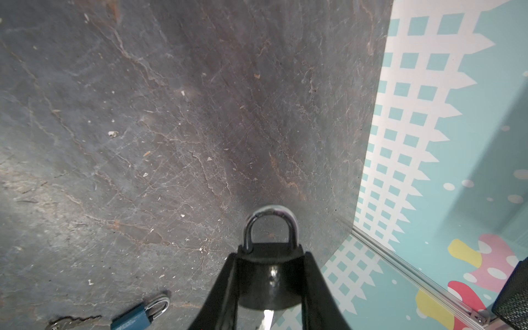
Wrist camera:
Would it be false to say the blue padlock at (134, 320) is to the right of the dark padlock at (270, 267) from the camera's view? yes
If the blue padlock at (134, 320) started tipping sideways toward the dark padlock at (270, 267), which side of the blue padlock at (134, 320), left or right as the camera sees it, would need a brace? right
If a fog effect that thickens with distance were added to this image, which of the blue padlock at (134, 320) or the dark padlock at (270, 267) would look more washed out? the blue padlock
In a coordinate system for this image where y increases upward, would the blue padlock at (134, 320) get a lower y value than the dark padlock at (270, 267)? yes
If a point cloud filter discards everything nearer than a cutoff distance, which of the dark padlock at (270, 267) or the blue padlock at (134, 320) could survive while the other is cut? the blue padlock
